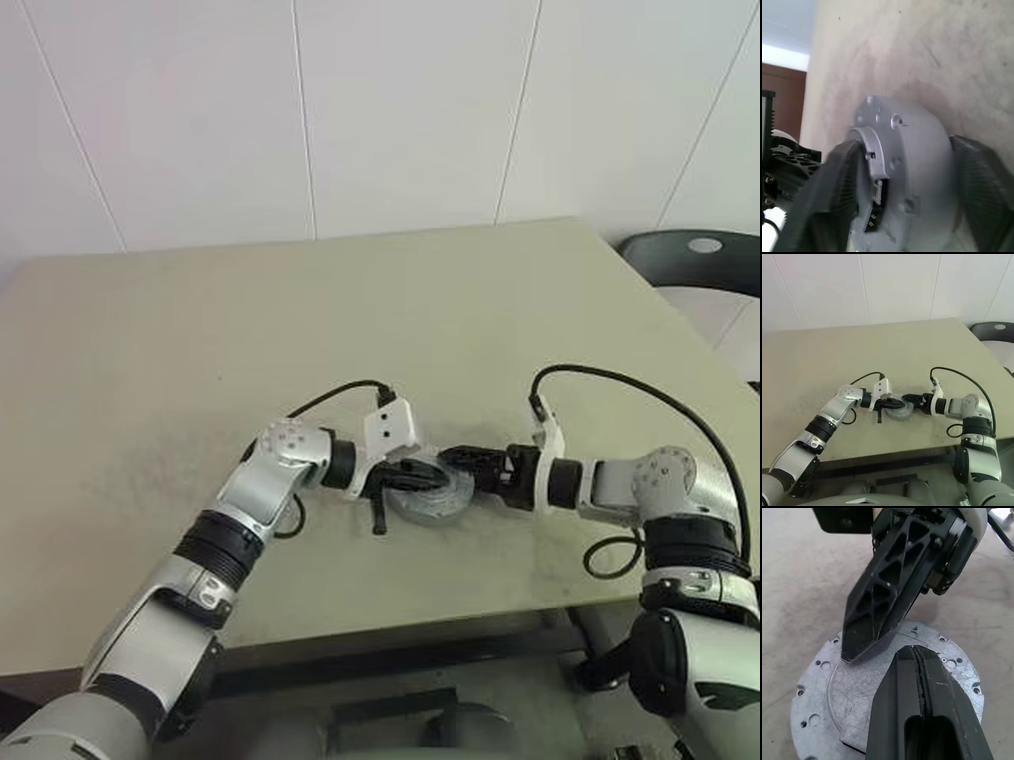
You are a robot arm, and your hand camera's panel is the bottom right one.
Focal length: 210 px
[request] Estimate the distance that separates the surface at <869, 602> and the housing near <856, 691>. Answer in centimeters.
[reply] About 4.1 cm apart.
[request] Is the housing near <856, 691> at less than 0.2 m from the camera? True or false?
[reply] True.
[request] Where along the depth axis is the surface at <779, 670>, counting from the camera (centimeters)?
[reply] 13.6 cm.
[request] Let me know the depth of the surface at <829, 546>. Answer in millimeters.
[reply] Around 230 mm.
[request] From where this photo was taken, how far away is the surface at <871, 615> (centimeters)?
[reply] 9.5 cm.
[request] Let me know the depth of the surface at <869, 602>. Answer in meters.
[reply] Estimated at 0.094 m.
